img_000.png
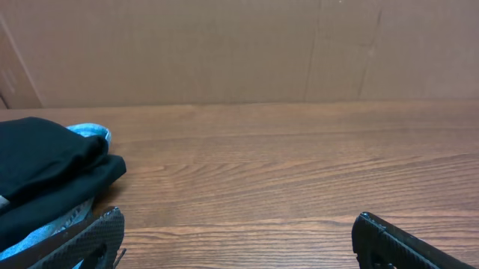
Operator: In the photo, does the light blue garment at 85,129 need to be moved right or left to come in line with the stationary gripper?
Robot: right
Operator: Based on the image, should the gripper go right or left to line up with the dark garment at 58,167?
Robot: left
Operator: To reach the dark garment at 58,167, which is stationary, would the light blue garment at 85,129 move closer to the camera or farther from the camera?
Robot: closer
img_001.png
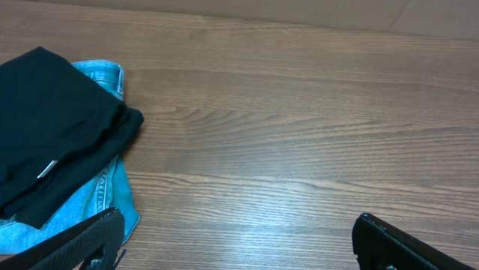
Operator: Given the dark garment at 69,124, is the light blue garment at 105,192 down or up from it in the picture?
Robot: down
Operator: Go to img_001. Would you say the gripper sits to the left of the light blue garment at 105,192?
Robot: no
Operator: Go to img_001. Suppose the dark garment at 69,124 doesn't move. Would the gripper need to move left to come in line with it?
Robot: yes
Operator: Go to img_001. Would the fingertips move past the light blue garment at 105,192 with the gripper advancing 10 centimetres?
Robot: no
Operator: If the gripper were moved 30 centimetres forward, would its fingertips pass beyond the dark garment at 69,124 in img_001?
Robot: yes
